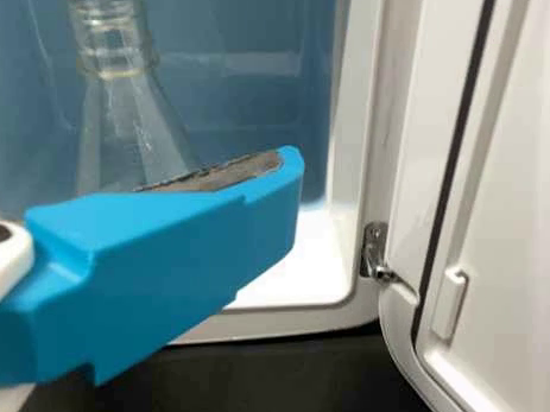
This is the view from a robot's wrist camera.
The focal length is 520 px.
1. At what distance from the camera does the flask at 120,89 appear, in cm? Return JSON.
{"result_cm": 24.5}
2. Who's farther from the camera here, point 511,233 or point 403,139? Return JSON.
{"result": "point 403,139"}
3. How long would a straight line from point 403,139 to the flask at 120,89 be, in cm? Return JSON.
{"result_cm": 13.1}
4. What depth would a depth sensor at the camera report for point 210,89, in cm? Return JSON.
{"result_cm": 41.6}
5. Let me know the depth of point 2,42. (Unit: cm) Return JSON.
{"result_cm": 33.6}
6. I want to know how far point 138,95 is from the camera. (Unit: cm) Return JSON.
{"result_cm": 25.0}
7. Which is farther from the spot the photo was taken from, point 535,306 or point 197,371? Return JSON.
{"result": "point 197,371"}
